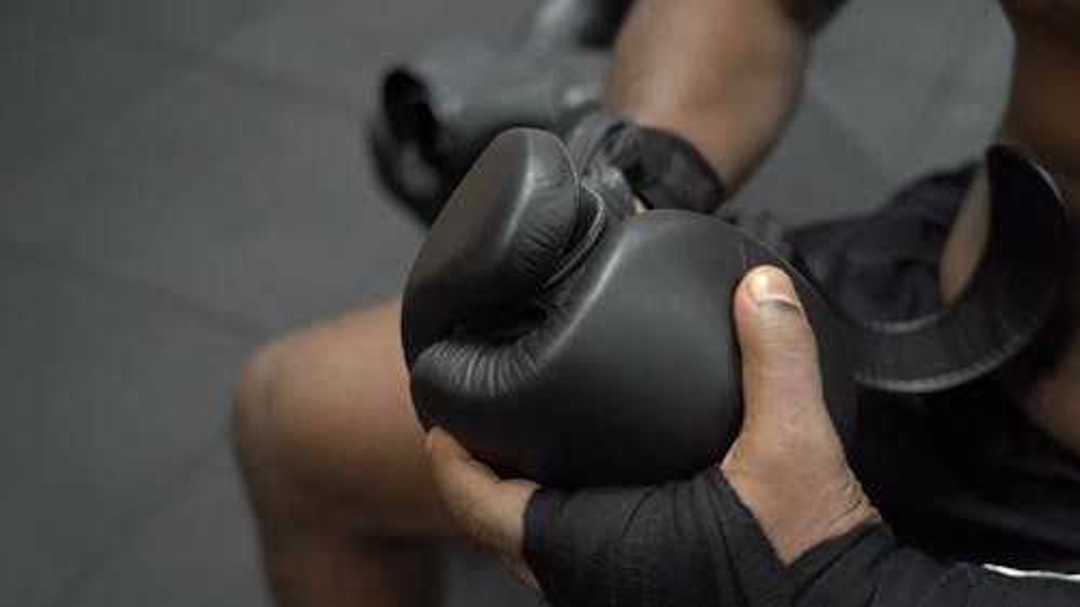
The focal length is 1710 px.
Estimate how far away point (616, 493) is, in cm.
64.7
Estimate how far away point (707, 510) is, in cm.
63.5
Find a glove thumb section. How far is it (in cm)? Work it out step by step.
Position in the image: (493, 240)
Edge pixels: (411, 363), (560, 143)
Apparent span = √((560 − 411)² + (363 − 143)²) = 266 px
Real span ≈ 10.0 cm
Depth = focal length × real span / apparent span = 1710 × 10.0 / 266 = 64.3 cm
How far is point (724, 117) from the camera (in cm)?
92.3
